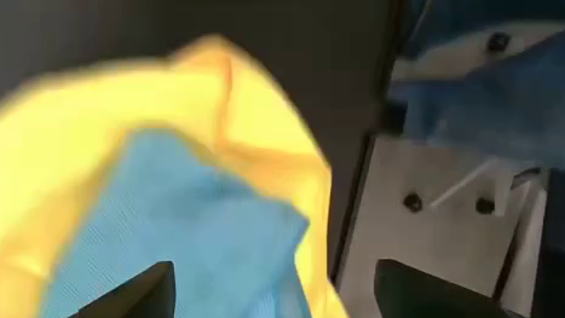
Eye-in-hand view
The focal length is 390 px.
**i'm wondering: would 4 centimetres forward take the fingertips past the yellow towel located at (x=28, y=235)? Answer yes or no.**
no

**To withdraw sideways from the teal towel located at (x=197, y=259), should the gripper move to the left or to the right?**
right

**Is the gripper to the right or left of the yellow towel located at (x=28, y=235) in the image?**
right

